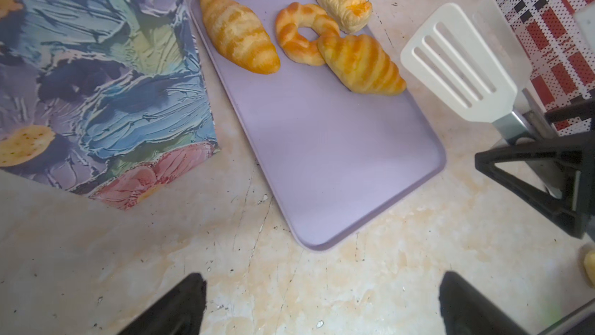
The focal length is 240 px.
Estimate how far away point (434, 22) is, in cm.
17.0
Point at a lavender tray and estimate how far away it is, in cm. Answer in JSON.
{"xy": [346, 149], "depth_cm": 33.9}
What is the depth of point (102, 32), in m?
0.109
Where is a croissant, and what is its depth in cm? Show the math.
Position in the image: (237, 33)
Edge pixels: (214, 45), (259, 19)
Apparent size = √((259 - 214)² + (45 - 19)²) = 52 px
True size ≈ 6.7 cm
Depth = focal length × true size / apparent size = 240 × 6.7 / 52 = 30.9 cm
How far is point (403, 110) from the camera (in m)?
0.393
